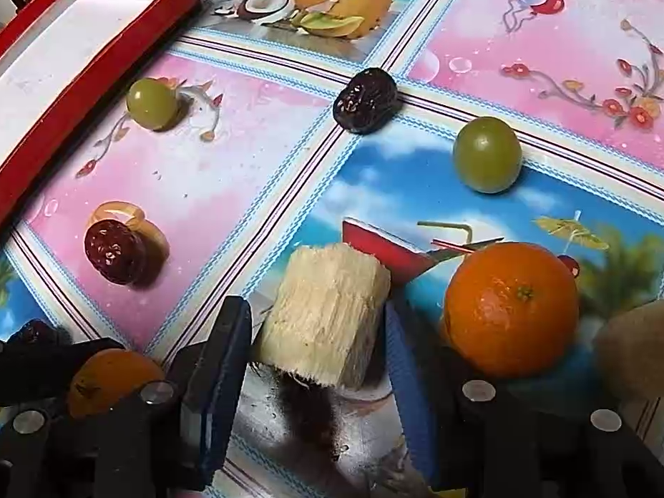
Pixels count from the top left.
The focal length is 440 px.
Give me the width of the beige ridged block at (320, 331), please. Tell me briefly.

About 0.028 m across.

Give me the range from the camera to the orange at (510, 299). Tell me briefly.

Looks like 0.097 m.

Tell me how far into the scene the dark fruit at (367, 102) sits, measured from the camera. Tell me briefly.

It's about 0.161 m away.

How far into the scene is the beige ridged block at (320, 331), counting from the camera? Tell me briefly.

Estimated at 0.104 m.

